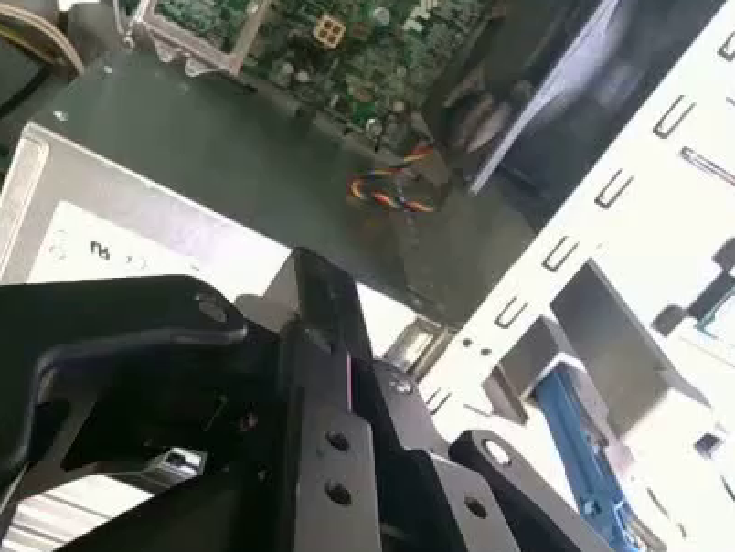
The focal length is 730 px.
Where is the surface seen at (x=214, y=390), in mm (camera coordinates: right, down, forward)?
(-23, 17, 107)

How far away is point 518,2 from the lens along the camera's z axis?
0.847 ft

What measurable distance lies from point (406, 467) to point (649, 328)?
36.0 cm

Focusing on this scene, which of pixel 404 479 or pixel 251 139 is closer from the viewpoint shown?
pixel 404 479

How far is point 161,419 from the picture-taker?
10.4 cm

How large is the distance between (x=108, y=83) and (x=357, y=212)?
10.1 cm

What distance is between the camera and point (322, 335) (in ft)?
0.391

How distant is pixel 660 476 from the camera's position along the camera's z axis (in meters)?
0.357

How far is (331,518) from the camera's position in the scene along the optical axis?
0.076m

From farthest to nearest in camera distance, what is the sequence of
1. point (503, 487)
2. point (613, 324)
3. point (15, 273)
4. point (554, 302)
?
1. point (554, 302)
2. point (613, 324)
3. point (15, 273)
4. point (503, 487)

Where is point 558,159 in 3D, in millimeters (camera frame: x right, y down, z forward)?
(53, -32, 212)

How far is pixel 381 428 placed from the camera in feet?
0.362

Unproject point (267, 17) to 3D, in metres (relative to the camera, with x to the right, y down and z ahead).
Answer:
(-0.044, -0.114, 0.321)

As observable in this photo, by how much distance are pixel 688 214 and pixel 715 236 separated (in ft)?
0.071

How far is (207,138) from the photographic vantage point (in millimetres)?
257

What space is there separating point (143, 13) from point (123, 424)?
0.783ft

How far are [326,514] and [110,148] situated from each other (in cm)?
16.1

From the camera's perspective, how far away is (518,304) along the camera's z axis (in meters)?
0.215

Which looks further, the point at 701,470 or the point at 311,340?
the point at 701,470

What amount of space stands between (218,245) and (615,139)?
0.370 feet

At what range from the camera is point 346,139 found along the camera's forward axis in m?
0.354

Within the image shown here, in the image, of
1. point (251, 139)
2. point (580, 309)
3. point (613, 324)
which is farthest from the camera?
point (580, 309)

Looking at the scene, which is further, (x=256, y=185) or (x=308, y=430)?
(x=256, y=185)
